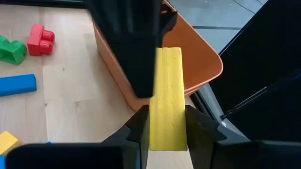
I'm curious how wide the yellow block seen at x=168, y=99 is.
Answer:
2.3 cm
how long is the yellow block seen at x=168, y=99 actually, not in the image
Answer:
7.0 cm
